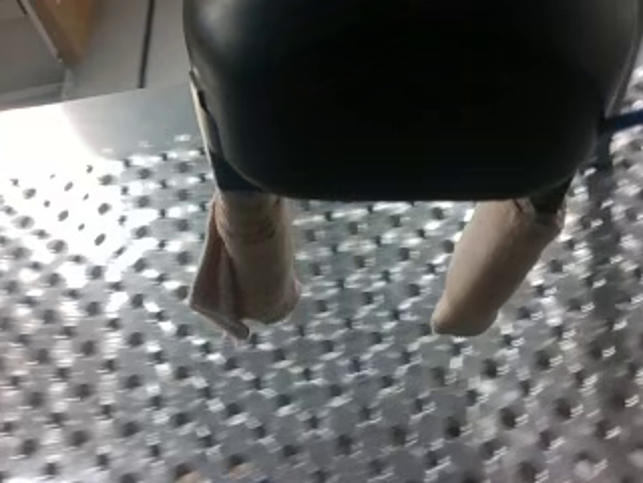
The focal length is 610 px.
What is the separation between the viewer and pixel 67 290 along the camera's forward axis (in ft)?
0.920

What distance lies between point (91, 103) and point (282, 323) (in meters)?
0.198

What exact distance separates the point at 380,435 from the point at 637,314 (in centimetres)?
11.1

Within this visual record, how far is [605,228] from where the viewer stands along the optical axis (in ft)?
0.856

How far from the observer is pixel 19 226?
0.310 m

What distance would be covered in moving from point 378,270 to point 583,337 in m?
0.086

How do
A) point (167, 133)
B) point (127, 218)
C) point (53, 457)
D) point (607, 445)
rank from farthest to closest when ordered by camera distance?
point (167, 133), point (127, 218), point (53, 457), point (607, 445)

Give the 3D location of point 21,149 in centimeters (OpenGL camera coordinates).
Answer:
(-16.6, 5.1, -34.7)

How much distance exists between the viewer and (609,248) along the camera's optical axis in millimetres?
254

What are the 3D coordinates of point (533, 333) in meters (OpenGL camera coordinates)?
(0.083, -0.036, -0.235)

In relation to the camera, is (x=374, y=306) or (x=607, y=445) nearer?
(x=607, y=445)

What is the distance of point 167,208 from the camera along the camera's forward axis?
0.998 ft

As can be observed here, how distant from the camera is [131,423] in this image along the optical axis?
235mm

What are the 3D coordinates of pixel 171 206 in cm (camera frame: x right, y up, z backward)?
(-7.4, 1.7, -30.5)

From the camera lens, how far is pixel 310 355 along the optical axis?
0.797ft

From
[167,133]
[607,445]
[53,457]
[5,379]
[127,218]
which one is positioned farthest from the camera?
[167,133]

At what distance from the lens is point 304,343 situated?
24.7cm

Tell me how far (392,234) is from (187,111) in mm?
148

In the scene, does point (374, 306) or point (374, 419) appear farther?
point (374, 306)

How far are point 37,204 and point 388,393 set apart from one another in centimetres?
20.7

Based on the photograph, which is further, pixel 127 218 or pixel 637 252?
pixel 127 218

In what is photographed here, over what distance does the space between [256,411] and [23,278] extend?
136 mm

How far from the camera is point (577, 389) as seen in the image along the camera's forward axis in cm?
21.8
